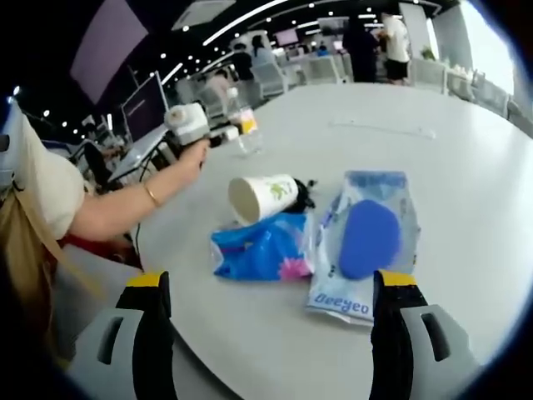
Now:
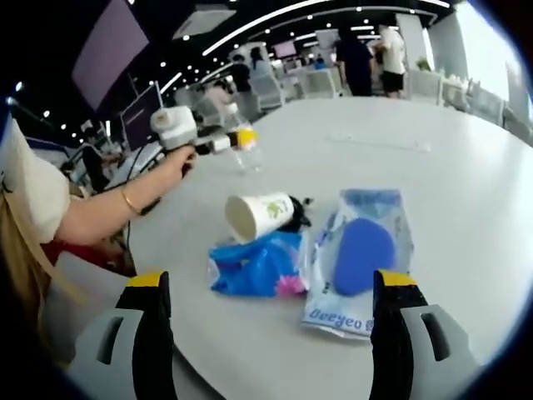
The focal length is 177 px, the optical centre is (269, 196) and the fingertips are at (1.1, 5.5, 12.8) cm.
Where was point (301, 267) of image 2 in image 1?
[306, 249]
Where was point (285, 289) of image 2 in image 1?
[289, 273]
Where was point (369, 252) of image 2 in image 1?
[375, 234]
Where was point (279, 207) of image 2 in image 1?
[283, 189]
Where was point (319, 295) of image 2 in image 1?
[324, 278]
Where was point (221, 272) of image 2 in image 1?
[224, 257]
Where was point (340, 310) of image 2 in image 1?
[346, 294]
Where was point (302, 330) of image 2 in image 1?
[307, 314]
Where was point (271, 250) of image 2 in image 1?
[274, 232]
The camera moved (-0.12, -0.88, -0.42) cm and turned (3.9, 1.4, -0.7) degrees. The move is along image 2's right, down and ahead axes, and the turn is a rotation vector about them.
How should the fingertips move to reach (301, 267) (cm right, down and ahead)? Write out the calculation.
In image 1: (306, 249)
Lens distortion: small
Without the rotation = (306, 249) rotated by (-3.9, -1.4, 0.7) degrees = (302, 263)
Shift in y = 263 − 267 = -4 px, too small to triangulate
Estimated depth ≈ 18.1 cm
Right of the camera ≈ 3.5 cm
Down from the camera ≈ 7.7 cm
From the fingertips = (right, down, depth) − fingertips = (3.5, 7.7, 18.1) − (1.1, 5.5, 12.8) = (2.4, 2.2, 5.3) cm
If I closed now, would that point be between the fingertips? no
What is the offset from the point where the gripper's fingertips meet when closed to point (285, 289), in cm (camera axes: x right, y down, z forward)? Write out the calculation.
In image 1: (289, 273)
Lens distortion: small
Without the rotation = (289, 273) rotated by (-3.9, -1.4, 0.7) degrees = (284, 288)
Shift in x = 284 − 285 = -1 px, too small to triangulate
Estimated depth ≈ 17.6 cm
Right of the camera ≈ 1.7 cm
Down from the camera ≈ 10.3 cm
From the fingertips = (right, down, depth) − fingertips = (1.7, 10.3, 17.6) − (1.1, 5.5, 12.8) = (0.6, 4.8, 4.8) cm
If I closed now, would that point be between the fingertips? no
